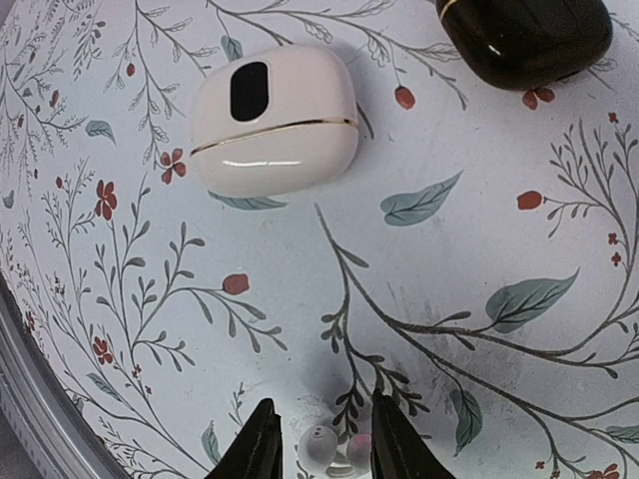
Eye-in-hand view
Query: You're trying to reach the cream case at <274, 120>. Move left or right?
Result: Left
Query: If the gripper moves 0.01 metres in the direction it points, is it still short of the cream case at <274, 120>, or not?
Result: Yes
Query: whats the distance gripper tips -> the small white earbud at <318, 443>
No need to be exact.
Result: 1 inch
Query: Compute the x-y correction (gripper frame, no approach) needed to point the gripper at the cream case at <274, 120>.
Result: 0.014 metres to the left, then 0.079 metres up
